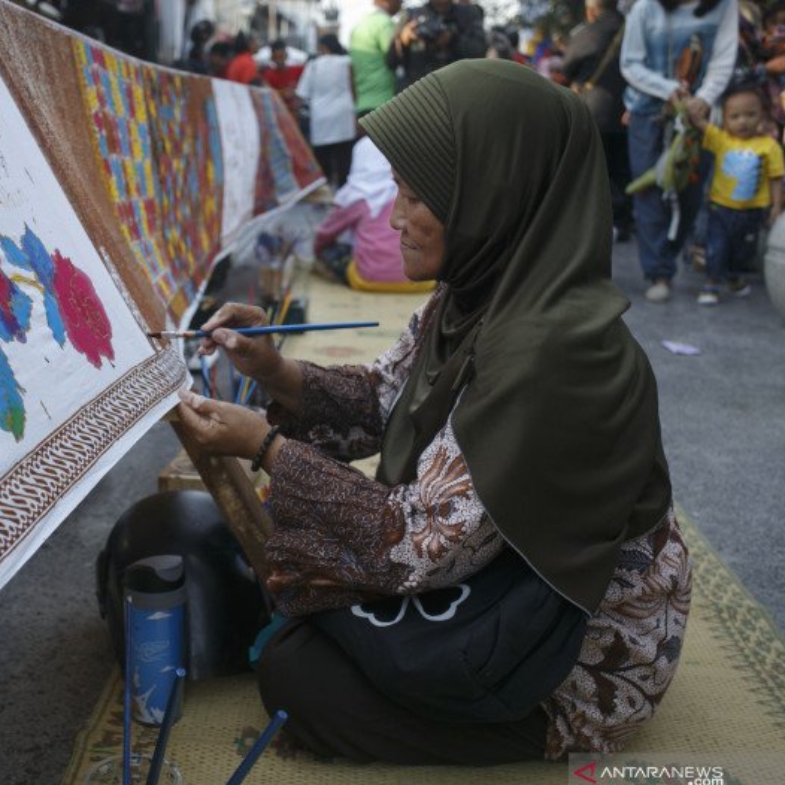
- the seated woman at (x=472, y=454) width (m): 0.50
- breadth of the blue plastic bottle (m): 0.06
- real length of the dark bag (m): 0.28
